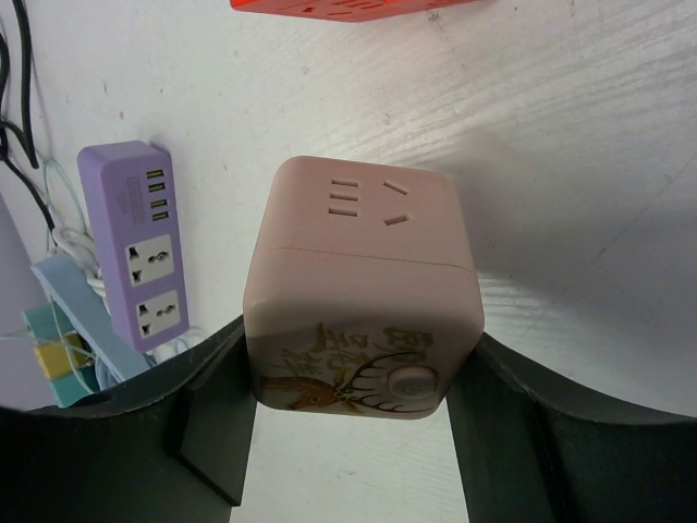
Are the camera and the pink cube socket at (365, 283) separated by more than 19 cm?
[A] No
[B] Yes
A
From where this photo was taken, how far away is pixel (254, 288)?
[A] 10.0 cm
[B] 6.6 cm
A
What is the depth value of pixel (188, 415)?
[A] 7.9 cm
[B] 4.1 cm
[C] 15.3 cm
A
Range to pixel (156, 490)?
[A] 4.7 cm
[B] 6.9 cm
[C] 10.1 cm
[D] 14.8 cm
B
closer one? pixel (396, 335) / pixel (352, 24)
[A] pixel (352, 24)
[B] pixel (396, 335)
B
